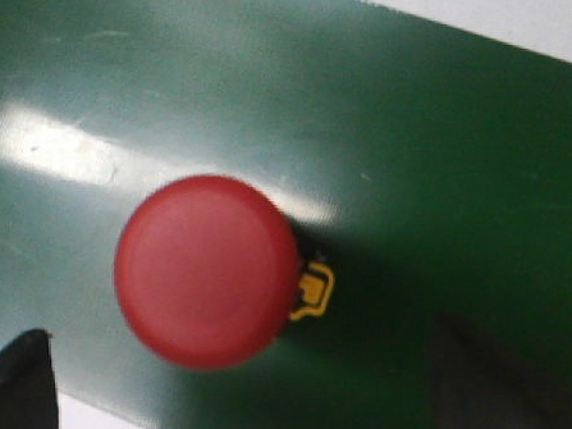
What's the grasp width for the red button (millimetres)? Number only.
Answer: 37
